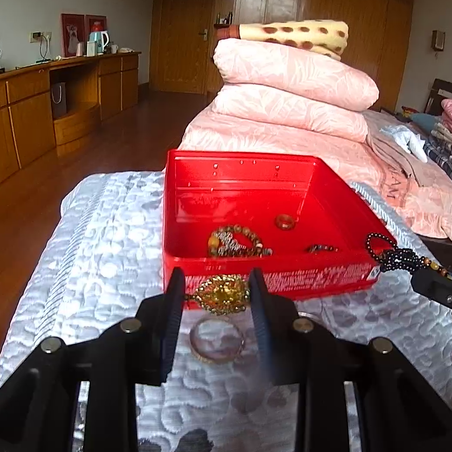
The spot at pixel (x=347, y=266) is 2 inches above the bed.
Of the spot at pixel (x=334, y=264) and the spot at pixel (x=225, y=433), the spot at pixel (x=225, y=433) is lower.
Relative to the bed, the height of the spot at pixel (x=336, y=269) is 2 inches.
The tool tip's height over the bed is 5 inches.
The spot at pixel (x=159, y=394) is 0 inches above the bed.
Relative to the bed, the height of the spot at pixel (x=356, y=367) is 6 inches.
